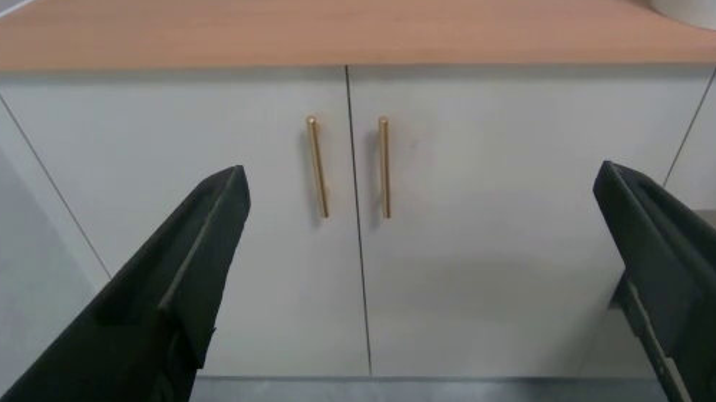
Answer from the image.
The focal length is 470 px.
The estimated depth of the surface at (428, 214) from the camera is 64.9 centimeters.
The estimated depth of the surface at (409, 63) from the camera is 48.5 centimeters.
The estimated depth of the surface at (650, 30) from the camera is 50.8 centimeters.
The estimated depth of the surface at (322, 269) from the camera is 73.6 centimeters.
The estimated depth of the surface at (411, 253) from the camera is 70.3 centimeters.
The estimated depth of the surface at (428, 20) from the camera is 54.7 centimeters.
